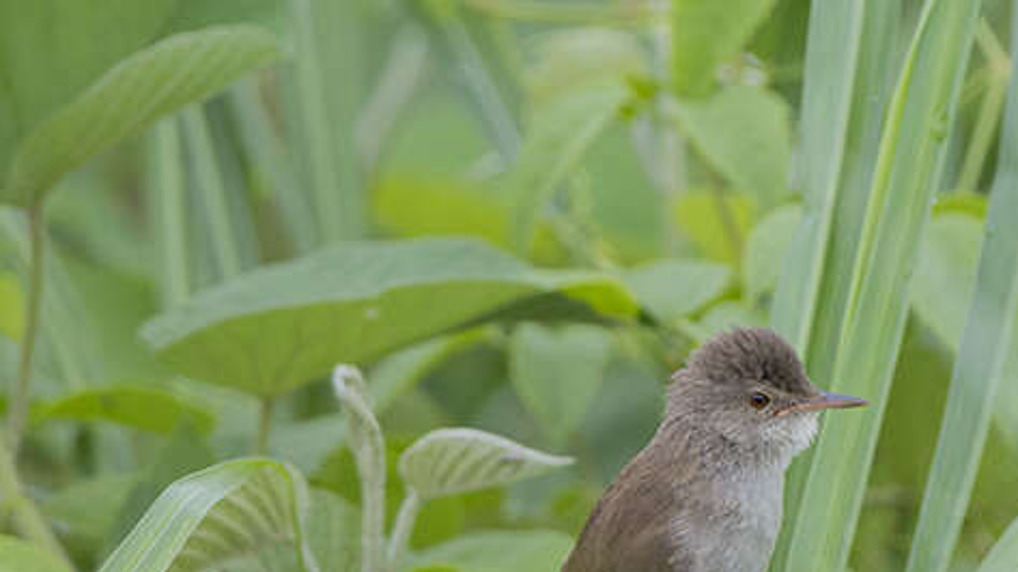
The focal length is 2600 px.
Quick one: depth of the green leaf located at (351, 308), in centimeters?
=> I'd estimate 62.2 cm.
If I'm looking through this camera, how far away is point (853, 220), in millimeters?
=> Its depth is about 611 mm.
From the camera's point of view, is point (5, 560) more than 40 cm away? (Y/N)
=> Y
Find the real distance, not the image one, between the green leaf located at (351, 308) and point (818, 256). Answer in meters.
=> Looks like 0.113 m.
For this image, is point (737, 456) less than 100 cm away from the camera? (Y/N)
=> Y
